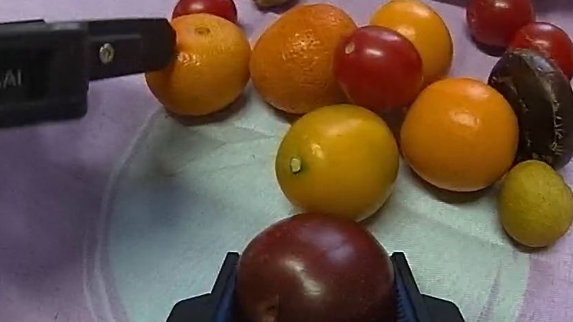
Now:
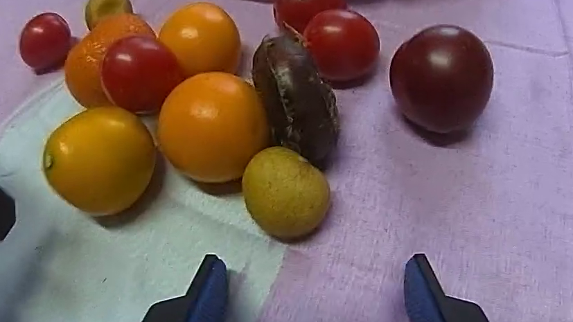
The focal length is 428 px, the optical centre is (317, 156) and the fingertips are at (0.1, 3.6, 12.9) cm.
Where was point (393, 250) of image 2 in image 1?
out of view
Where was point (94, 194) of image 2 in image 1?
[349, 202]
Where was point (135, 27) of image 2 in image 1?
[340, 16]
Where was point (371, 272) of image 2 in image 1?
out of view
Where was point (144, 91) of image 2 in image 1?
[391, 91]
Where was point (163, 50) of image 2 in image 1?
[408, 48]
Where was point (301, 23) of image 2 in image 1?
[506, 32]
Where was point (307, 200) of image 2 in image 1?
[568, 214]
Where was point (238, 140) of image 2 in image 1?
[498, 151]
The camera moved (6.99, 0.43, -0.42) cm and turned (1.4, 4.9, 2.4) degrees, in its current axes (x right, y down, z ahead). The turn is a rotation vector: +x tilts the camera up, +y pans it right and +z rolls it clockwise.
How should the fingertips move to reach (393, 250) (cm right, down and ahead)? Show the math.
In image 1: out of view, so can't triangulate
Estimated depth ~ 13.2 cm
Right of the camera = (x - centre x) * depth / focal length = (393 - 317) * 13.2 / 428 = 2.3 cm
Down from the camera = (y - centre y) * depth / focal length = (250 - 156) * 13.2 / 428 = 2.9 cm
Offset = (right, down, depth) - fingertips = (2.3, 2.9, 13.2) - (0.1, 3.6, 12.9) = (2.2, -0.7, 0.3) cm
Is that point where the fingertips would close? maybe
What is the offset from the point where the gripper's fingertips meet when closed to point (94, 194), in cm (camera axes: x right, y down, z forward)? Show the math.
In image 1: (349, 202)
Lens distortion: too large to triangulate
Estimated depth ~ 12.1 cm
Right of the camera ~ -7.0 cm
Down from the camera ~ 1.2 cm
Offset = (right, down, depth) - fingertips = (-7.0, 1.2, 12.1) - (0.1, 3.6, 12.9) = (-7.1, -2.4, -0.8) cm
Is that point where the fingertips would close? no
